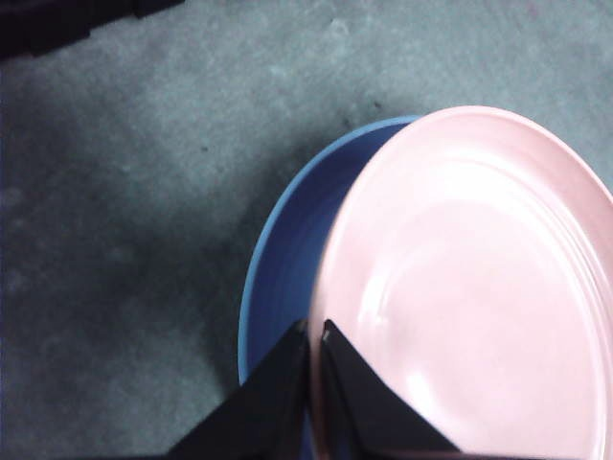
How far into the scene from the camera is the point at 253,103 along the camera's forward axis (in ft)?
0.672

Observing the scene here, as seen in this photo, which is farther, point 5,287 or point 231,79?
point 231,79

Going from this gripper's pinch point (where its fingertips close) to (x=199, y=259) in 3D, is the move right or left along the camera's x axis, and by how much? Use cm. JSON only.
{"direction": "left", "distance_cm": 4.8}

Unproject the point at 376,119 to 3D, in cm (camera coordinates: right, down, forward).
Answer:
(3.3, -5.9, 22.9)

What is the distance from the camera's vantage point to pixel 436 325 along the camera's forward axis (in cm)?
14.4

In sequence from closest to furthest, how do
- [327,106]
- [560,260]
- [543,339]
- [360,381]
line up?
1. [360,381]
2. [543,339]
3. [560,260]
4. [327,106]

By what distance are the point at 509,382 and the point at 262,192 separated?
124 millimetres

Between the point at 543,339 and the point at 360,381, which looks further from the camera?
the point at 543,339

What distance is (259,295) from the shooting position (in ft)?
0.519

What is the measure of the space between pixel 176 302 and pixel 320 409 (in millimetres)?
90

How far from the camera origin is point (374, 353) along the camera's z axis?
0.429 feet

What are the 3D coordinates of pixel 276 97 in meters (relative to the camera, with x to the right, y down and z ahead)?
(-0.018, -0.064, 0.210)

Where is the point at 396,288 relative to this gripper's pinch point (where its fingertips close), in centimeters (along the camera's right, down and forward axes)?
(2.5, -1.1, 1.7)

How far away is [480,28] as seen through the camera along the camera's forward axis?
0.908 ft

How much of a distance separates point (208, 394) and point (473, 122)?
0.145 metres

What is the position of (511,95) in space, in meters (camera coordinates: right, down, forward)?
(0.124, -0.084, 0.273)

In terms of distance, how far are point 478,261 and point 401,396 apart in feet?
0.200

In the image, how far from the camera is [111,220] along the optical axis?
0.170 metres

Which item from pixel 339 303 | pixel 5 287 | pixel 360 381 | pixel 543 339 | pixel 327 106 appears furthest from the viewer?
pixel 327 106

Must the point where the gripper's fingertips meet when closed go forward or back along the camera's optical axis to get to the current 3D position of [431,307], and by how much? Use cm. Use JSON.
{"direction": "forward", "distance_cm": 2.2}

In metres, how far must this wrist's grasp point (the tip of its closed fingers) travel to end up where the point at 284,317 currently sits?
0.047

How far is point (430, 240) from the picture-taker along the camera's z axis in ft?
0.500

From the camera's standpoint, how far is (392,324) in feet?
0.448

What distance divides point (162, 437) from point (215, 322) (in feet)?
0.146

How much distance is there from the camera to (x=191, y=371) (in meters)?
0.168

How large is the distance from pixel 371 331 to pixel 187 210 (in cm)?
9.4
